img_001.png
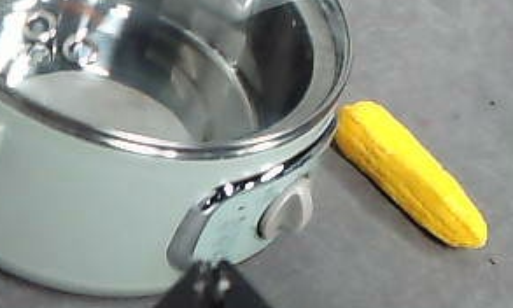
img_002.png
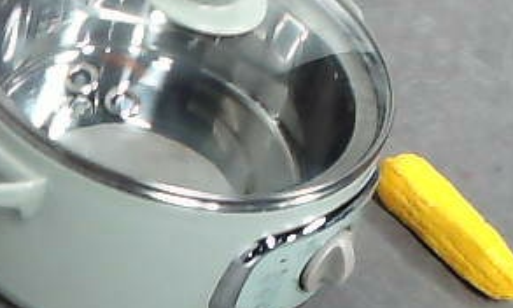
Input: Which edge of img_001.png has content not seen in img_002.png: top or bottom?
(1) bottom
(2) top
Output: 1
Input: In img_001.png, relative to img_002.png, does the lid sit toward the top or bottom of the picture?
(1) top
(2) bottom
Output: 1
